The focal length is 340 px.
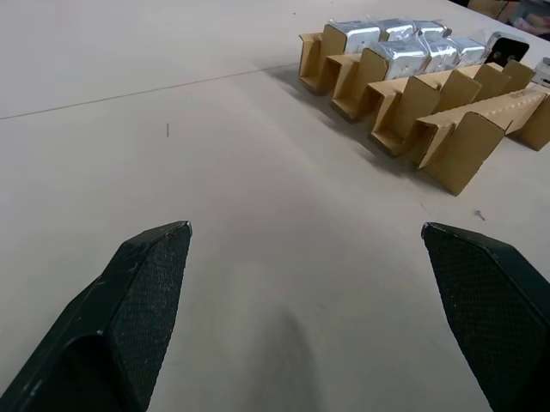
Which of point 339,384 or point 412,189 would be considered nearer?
point 339,384

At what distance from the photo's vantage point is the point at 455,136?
201 mm

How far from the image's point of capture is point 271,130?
22.4 centimetres

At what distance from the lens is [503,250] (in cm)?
7.2

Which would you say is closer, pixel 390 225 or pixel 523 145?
pixel 390 225

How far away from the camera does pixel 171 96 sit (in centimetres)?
23.2

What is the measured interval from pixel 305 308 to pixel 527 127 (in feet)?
0.874

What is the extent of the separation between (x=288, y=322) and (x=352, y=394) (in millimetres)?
32

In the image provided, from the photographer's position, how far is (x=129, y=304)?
2.43 inches

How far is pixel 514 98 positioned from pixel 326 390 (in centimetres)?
25.3

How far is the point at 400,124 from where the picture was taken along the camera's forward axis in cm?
23.4

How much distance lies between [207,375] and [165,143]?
0.427ft

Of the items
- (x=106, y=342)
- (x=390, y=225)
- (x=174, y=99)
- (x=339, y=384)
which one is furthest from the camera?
(x=174, y=99)

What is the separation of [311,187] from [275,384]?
0.105m

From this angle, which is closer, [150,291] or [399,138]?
[150,291]

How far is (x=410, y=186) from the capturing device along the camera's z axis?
8.05 inches

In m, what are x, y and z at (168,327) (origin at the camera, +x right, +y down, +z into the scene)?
(-0.026, 0.029, 0.081)

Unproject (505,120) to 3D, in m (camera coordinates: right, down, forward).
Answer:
(0.165, -0.063, 0.240)

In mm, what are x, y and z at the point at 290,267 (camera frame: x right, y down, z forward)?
(6, 25, 142)

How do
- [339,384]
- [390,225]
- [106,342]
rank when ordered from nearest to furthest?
[106,342] < [339,384] < [390,225]

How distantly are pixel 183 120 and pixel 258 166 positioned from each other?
62 millimetres

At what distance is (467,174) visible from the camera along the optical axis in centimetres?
19.9

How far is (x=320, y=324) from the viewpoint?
0.415 feet
